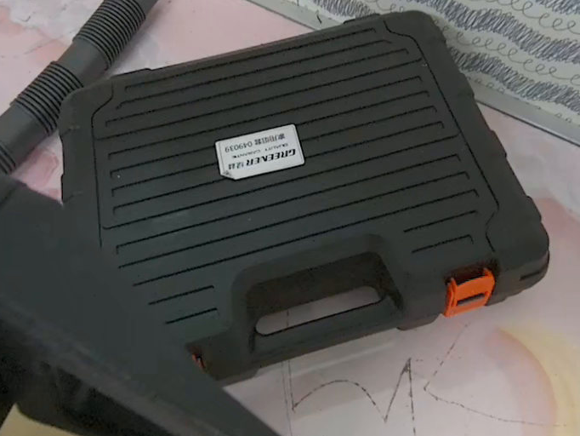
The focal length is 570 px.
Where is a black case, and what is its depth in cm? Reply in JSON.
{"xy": [403, 209], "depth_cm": 44.9}
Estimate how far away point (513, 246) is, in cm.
42.9
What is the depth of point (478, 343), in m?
0.471
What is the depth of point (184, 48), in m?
0.659
